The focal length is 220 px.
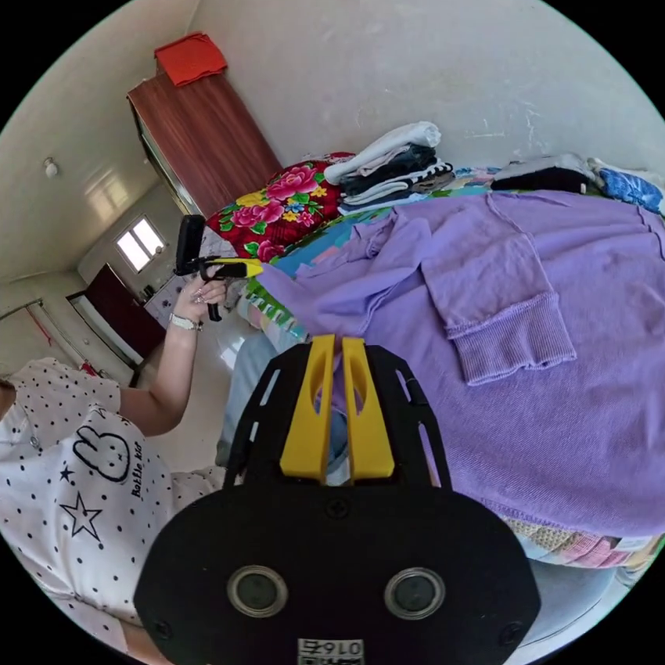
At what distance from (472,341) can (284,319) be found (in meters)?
0.365

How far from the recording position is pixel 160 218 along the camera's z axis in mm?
3499

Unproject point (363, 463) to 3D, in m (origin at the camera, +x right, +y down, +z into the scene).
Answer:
(0.009, 0.040, 0.060)

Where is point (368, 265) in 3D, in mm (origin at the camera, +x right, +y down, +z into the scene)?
(70, -132, 423)

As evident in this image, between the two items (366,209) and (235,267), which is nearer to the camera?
(235,267)

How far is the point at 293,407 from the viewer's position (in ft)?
0.251

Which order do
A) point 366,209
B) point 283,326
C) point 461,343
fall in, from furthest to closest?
point 366,209 > point 283,326 > point 461,343

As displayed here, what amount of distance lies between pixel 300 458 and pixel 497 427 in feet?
0.507

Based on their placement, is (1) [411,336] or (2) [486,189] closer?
(1) [411,336]

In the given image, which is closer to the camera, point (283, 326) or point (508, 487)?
point (508, 487)

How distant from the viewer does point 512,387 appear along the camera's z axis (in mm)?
141

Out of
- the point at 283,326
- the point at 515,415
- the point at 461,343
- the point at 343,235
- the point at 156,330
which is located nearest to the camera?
the point at 515,415

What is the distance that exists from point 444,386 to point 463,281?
138 mm

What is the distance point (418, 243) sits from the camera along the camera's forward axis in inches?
13.18

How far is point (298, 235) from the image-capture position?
87.6cm

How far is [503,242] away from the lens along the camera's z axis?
23.7 cm

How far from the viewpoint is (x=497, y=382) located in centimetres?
15.1

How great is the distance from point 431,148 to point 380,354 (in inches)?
37.58

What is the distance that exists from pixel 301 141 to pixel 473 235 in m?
1.543

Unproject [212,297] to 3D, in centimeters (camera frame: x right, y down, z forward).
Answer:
(-22.4, -6.5, 37.6)

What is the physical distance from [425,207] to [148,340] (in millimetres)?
5214

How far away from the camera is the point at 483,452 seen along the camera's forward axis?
12.2cm

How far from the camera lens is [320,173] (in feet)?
3.148
